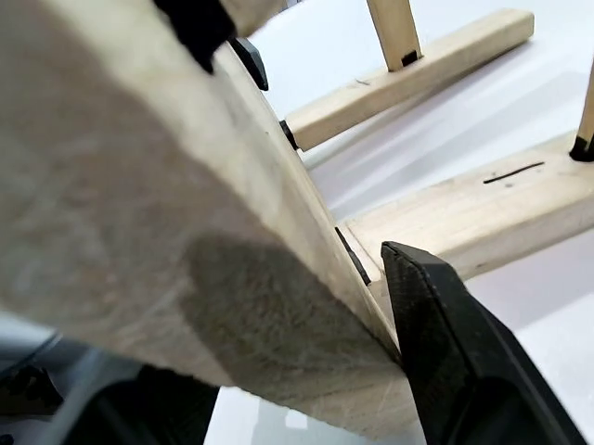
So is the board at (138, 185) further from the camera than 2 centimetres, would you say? yes
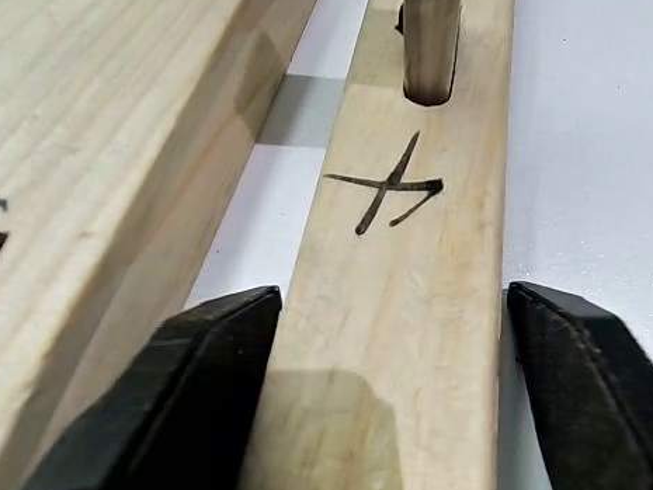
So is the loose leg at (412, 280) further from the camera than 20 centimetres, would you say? no
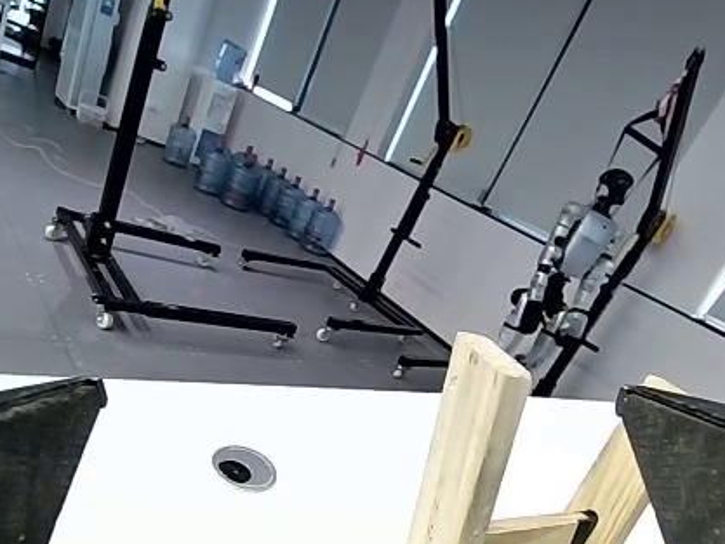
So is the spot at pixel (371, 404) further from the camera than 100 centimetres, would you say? no
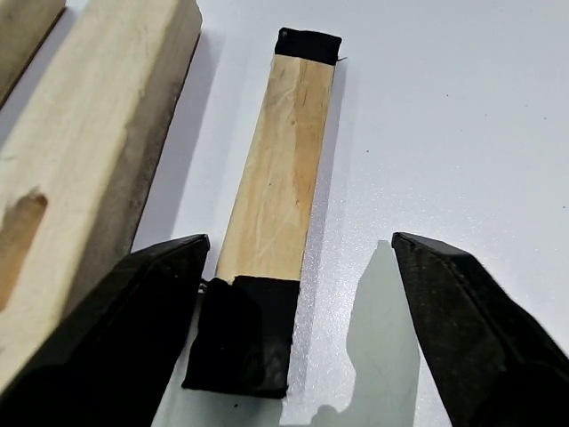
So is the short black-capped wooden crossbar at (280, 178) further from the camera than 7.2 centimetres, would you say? yes
